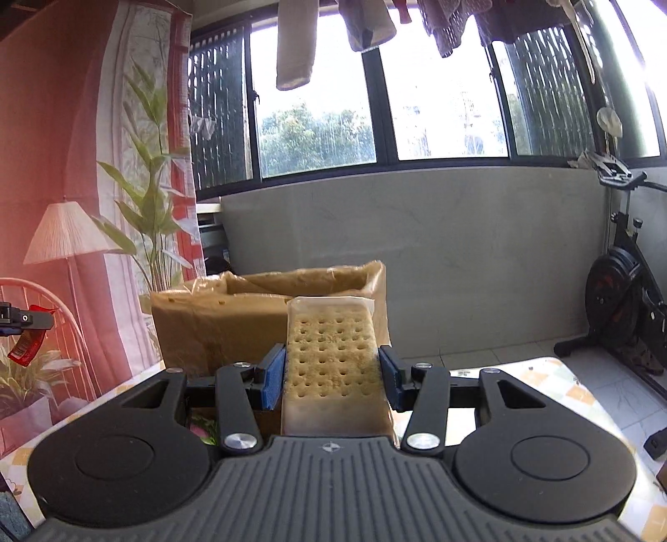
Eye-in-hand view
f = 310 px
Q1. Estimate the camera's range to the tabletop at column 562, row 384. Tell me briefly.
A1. The depth of the tabletop at column 562, row 384 is 0.404 m.

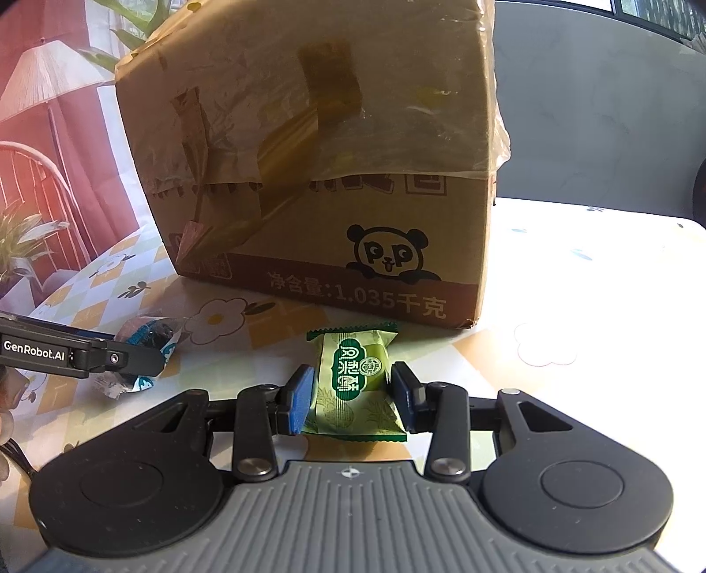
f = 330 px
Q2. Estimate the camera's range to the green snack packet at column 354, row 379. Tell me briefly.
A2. The depth of the green snack packet at column 354, row 379 is 0.131 m.

